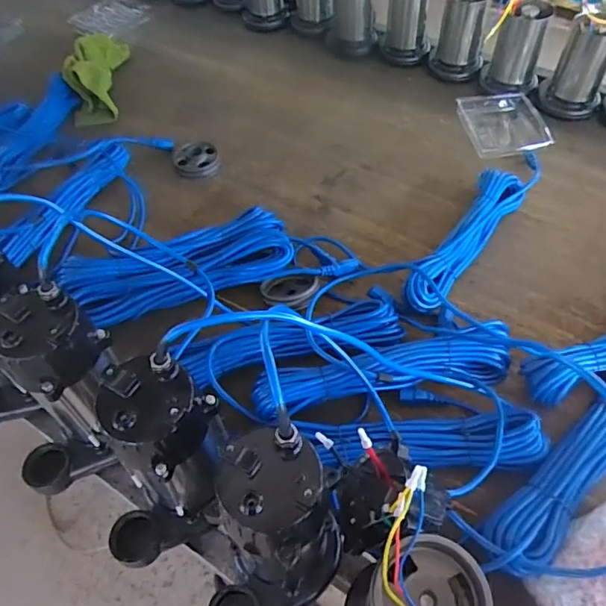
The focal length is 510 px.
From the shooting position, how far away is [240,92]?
1.213 meters

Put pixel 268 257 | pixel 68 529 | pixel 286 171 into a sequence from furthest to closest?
1. pixel 68 529
2. pixel 286 171
3. pixel 268 257

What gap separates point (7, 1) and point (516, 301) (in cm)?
174.4

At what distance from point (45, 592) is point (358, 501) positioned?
1134mm

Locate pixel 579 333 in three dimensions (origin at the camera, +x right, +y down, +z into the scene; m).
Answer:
(0.411, 0.046, 0.760)

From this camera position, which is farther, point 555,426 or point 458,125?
point 458,125

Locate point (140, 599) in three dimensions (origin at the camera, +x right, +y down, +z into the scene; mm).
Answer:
(-397, 726, 1252)

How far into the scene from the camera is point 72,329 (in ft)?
1.664

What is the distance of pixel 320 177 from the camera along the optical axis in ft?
3.230

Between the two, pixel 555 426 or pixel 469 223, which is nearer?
pixel 555 426

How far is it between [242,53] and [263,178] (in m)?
0.545

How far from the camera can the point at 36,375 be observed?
510 millimetres

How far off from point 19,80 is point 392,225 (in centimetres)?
113.3

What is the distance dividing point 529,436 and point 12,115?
43.84 inches

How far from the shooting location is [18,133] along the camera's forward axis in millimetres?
1024

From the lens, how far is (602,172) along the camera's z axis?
956 mm

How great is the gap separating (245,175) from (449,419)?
0.606 meters

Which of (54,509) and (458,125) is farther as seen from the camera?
(54,509)

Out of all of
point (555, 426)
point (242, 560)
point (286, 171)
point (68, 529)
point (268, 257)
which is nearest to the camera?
point (242, 560)

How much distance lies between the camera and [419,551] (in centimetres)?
42.7

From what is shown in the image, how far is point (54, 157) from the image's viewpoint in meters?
1.068

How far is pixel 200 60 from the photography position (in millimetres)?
1322

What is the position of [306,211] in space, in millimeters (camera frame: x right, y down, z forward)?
(6, -166, 927)
